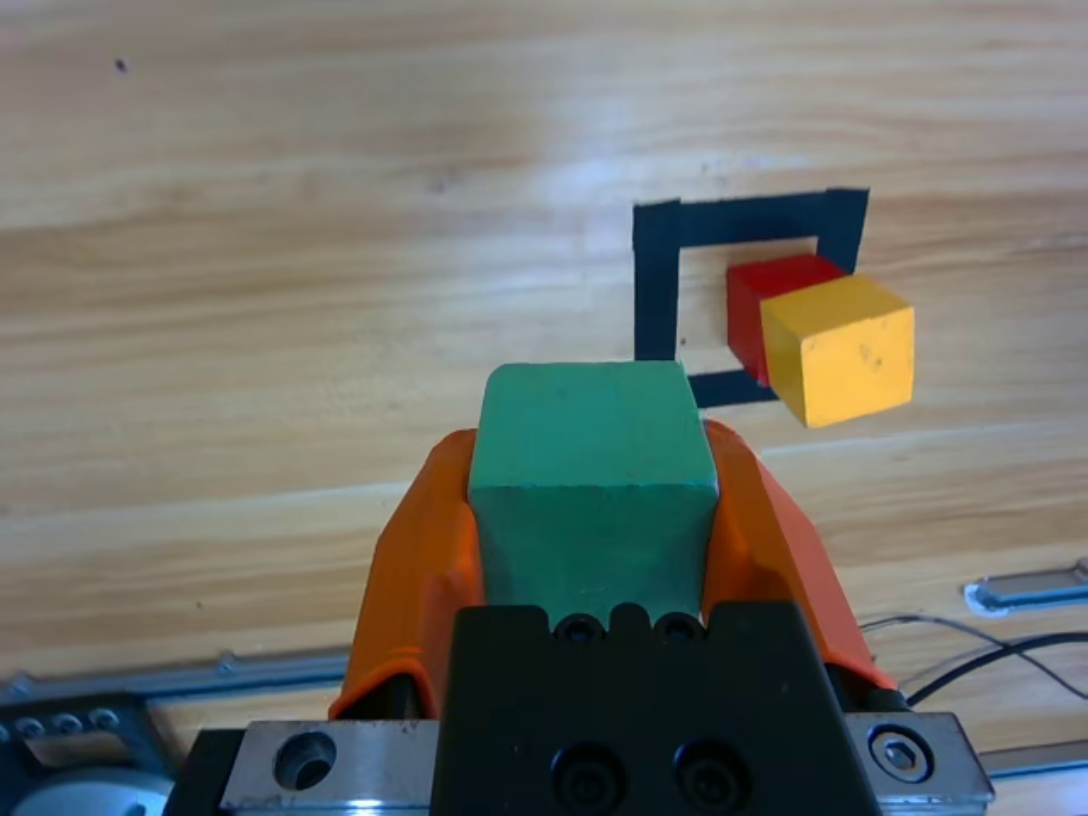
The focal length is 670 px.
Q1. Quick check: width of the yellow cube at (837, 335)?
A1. 5.2 centimetres

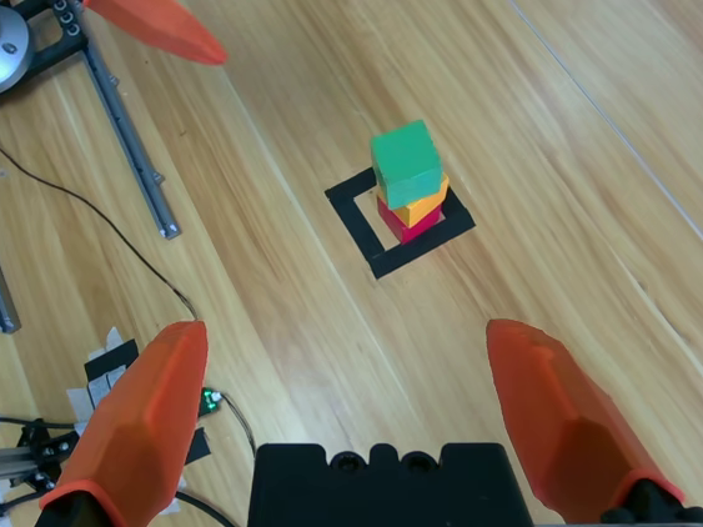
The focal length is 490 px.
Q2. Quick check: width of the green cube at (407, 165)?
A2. 4.5 centimetres

